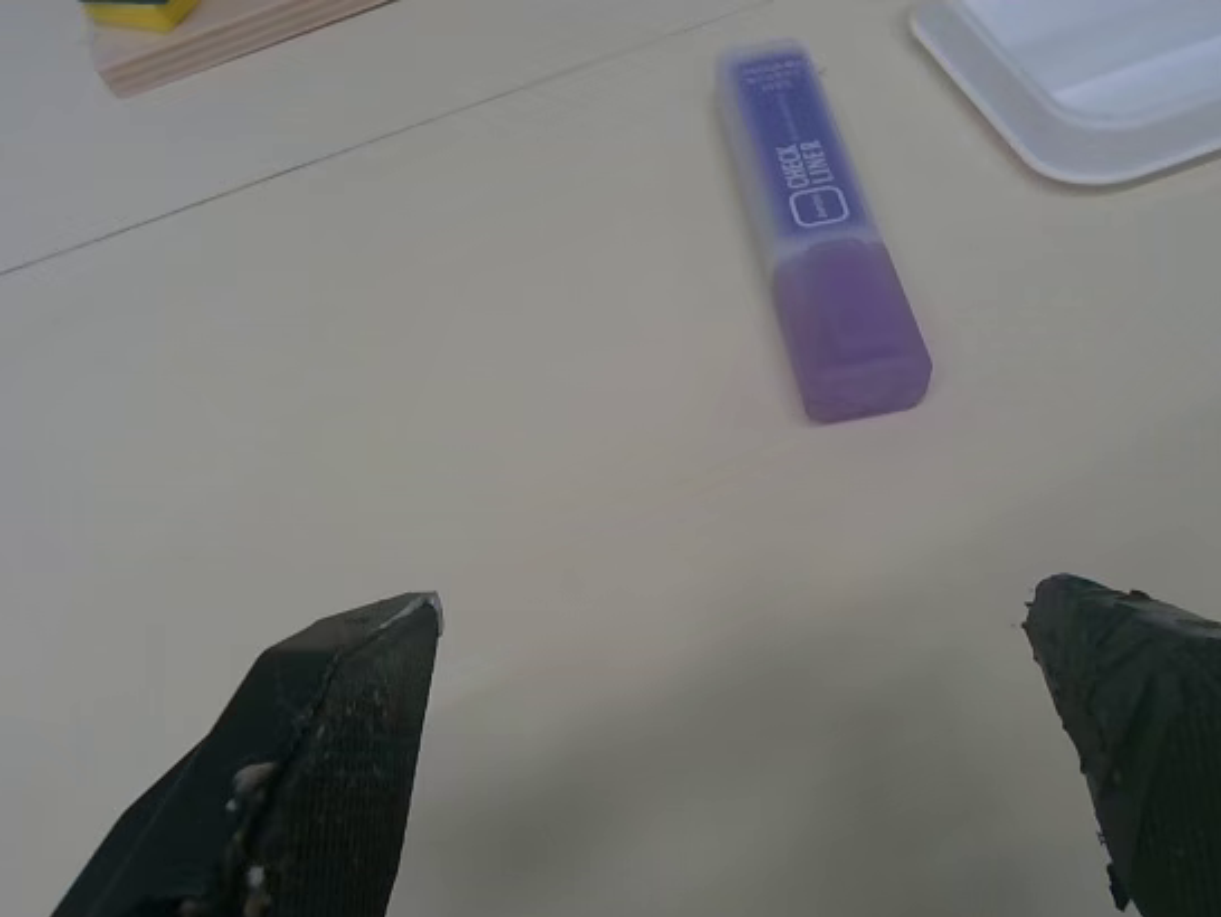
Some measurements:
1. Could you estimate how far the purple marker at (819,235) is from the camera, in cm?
I'd estimate 18.9 cm.
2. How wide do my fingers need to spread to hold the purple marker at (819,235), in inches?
The purple marker at (819,235): about 1.0 in.
